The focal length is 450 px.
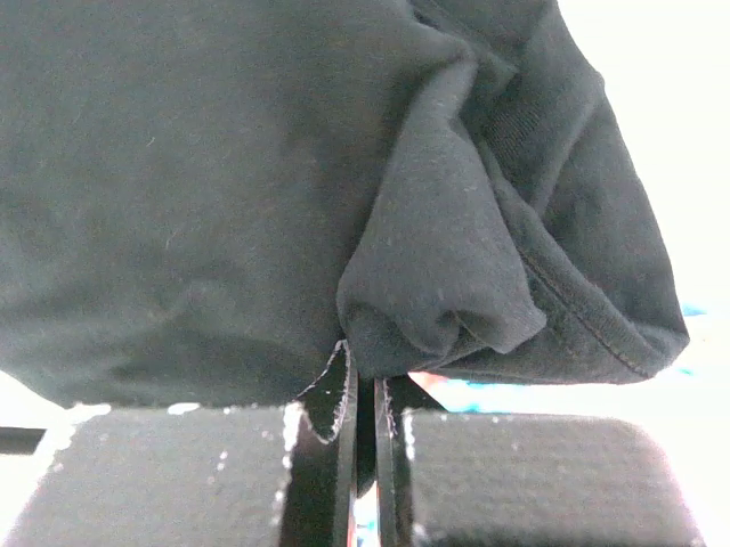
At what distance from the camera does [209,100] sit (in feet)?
0.49

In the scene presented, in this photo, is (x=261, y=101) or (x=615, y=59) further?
(x=615, y=59)

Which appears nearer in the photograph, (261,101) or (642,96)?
(261,101)

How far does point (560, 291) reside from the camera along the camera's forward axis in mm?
134

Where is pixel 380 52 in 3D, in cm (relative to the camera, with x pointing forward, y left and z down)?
(14.1, -0.3, -7.1)

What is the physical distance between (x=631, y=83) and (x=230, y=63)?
18.7 centimetres

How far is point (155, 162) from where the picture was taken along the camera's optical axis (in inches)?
6.18

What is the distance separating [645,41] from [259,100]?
177mm

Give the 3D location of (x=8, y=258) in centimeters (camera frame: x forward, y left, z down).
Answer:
(16.9, 13.9, -0.7)

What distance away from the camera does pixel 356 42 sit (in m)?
0.14

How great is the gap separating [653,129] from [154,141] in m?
0.24

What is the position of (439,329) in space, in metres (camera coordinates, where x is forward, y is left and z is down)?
(0.116, -0.018, 0.014)

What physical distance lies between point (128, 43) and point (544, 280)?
0.514 feet

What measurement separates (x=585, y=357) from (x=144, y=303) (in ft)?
0.51

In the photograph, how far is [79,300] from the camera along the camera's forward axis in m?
0.17

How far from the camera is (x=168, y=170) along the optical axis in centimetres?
15.7

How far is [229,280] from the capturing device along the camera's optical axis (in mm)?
158

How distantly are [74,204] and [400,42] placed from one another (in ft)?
0.43

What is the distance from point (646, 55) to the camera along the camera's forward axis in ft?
0.68

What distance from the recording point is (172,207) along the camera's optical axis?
6.25 inches

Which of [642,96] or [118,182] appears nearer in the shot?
[118,182]
